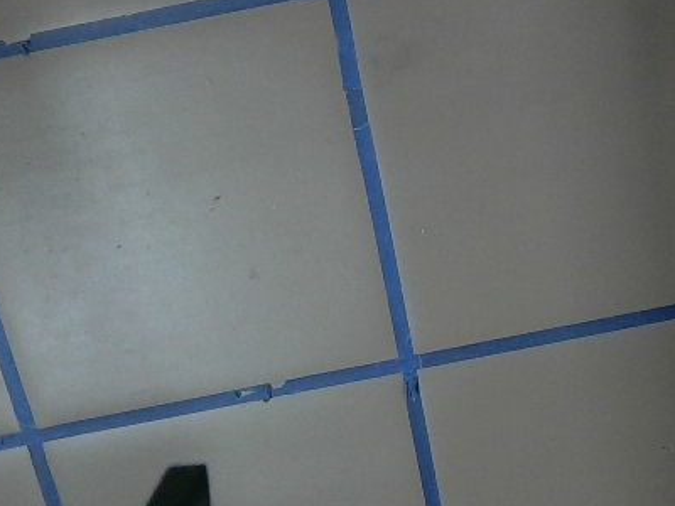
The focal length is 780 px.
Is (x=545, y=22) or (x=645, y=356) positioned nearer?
(x=545, y=22)

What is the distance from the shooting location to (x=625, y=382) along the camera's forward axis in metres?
0.51

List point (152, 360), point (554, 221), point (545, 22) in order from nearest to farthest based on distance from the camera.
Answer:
point (545, 22) → point (554, 221) → point (152, 360)

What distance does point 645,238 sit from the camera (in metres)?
0.48

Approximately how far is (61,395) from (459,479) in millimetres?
264

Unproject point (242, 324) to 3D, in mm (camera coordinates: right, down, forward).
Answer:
(-59, 45, 502)

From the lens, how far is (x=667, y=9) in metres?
0.44

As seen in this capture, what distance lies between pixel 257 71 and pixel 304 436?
0.24 m

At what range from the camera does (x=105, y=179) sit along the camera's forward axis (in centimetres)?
47.6

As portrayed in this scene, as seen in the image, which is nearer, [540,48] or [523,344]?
[540,48]

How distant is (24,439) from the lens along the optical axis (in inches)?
20.80

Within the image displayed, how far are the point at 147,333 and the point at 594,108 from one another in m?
0.31

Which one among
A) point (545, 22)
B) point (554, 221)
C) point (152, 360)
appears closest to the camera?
point (545, 22)

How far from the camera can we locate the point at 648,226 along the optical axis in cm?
47.7

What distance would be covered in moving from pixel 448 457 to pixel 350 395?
0.260 feet

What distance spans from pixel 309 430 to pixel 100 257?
0.17 meters

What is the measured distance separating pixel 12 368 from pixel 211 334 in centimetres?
12.7

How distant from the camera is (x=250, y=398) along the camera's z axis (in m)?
0.52

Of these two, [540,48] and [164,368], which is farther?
[164,368]

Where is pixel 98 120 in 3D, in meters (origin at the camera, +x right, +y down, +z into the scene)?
(-0.140, -0.078, 0.465)

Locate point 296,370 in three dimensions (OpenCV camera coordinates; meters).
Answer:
(-0.026, 0.074, 0.510)

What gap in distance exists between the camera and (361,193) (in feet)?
1.56

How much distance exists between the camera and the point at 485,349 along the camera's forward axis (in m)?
0.50
